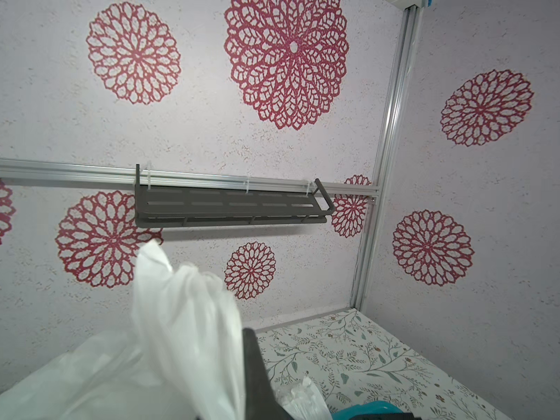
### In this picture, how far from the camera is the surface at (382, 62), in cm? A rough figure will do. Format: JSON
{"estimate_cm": 80}

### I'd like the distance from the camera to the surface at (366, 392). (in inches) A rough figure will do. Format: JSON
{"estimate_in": 23}

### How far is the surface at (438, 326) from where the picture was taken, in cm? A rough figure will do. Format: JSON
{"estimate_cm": 77}

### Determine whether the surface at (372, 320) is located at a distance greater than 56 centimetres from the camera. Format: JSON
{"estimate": true}

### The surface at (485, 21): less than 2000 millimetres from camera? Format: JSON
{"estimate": true}

